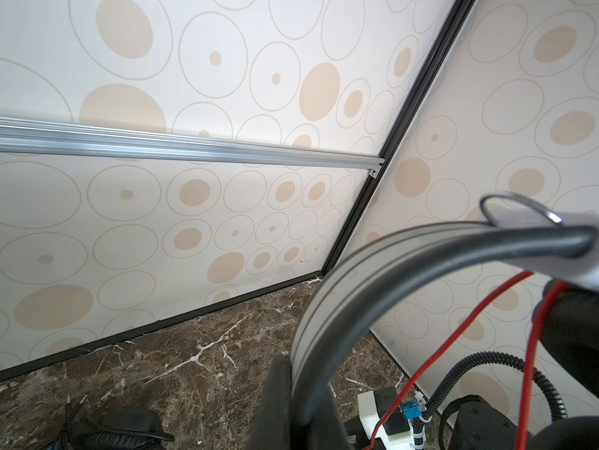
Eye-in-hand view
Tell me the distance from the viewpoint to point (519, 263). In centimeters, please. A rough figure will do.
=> 7 centimeters
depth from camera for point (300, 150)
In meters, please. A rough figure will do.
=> 0.55 meters
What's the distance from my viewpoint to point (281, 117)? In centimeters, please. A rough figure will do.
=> 50 centimeters
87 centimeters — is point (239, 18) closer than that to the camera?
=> yes
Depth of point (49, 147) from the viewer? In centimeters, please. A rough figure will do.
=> 29 centimeters
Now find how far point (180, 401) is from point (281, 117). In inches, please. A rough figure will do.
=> 22 inches
